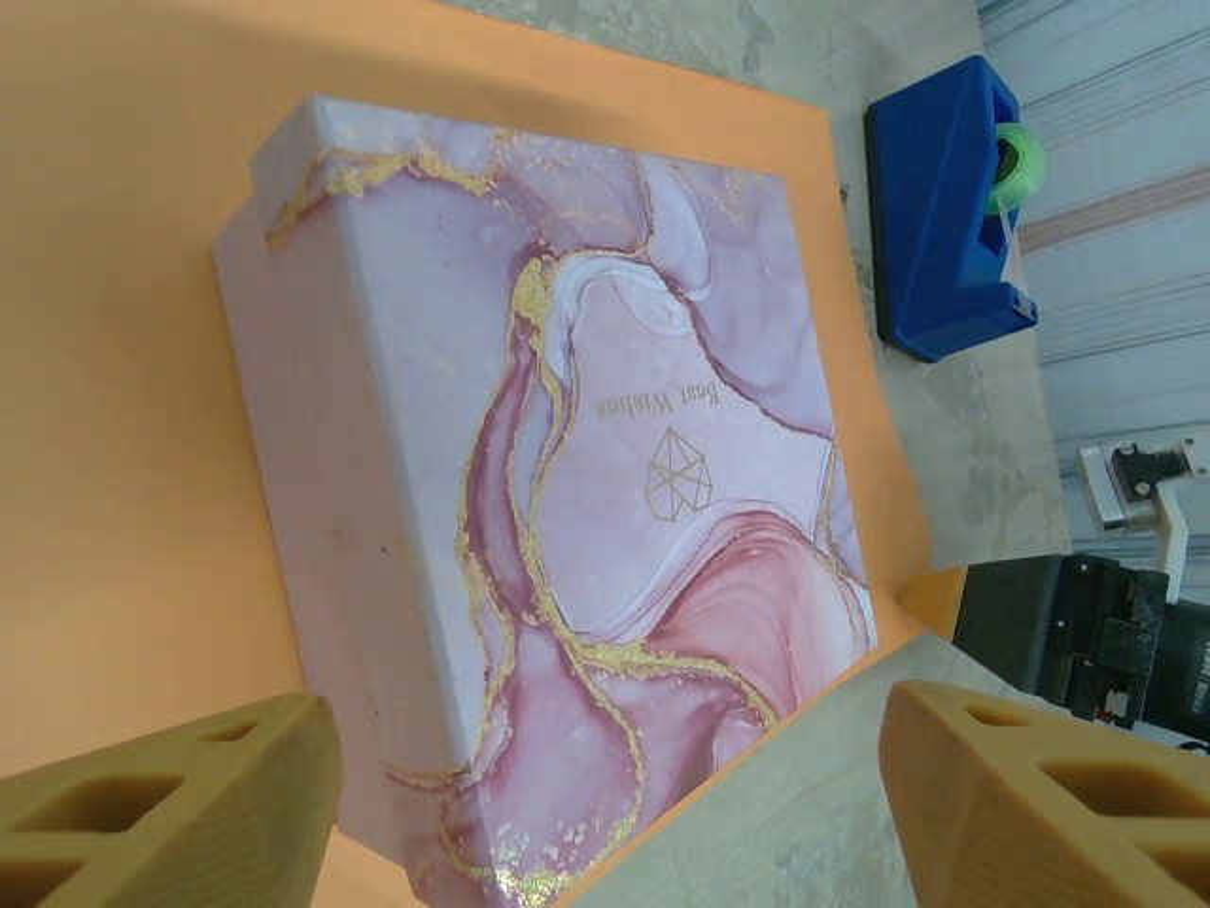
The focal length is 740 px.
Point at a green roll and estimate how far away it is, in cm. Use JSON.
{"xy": [1023, 159], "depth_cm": 39.5}
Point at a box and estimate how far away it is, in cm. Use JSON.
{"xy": [539, 411], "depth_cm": 14.8}
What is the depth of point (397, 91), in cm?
21.7
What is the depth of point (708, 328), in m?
0.19
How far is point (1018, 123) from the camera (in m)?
0.41
